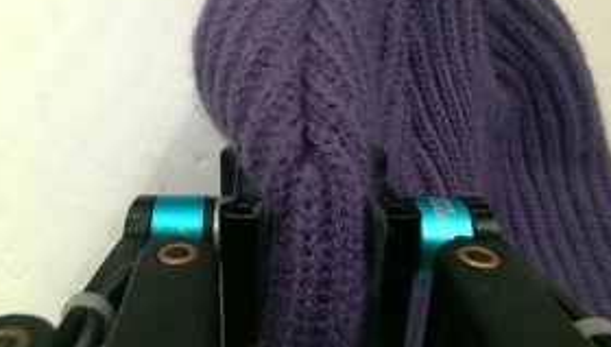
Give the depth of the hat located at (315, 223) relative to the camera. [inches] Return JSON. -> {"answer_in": 3.3}
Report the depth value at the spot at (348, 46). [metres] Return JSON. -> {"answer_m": 0.089}
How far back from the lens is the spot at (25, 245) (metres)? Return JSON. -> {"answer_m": 0.190}
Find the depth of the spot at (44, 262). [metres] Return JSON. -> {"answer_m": 0.189}
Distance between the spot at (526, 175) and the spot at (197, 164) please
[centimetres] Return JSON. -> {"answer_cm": 12.7}
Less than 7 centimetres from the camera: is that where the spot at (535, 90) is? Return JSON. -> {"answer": false}
